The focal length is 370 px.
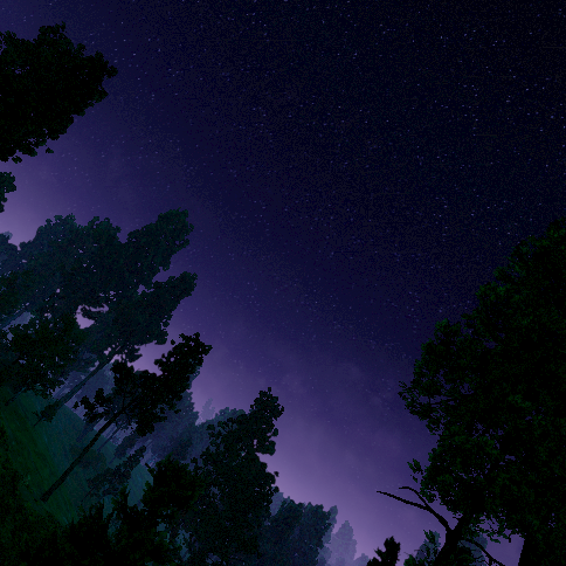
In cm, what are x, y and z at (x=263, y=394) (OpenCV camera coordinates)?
(-441, 2392, 7804)

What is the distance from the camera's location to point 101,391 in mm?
40954

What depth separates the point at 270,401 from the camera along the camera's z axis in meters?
77.5

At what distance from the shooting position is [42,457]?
46.1m

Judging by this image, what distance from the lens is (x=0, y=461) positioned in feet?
49.1

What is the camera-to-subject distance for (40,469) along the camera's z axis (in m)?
43.2

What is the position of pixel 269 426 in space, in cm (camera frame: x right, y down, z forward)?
(-298, 2902, 7358)

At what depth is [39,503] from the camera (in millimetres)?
27267

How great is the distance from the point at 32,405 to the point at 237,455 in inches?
1790

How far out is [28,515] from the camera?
17999 mm

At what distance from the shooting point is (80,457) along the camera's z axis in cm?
3675

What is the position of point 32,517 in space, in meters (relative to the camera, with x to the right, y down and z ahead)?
(-13.73, 12.81, 18.46)

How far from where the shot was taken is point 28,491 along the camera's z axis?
90.8 ft

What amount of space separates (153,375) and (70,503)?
97.9 ft
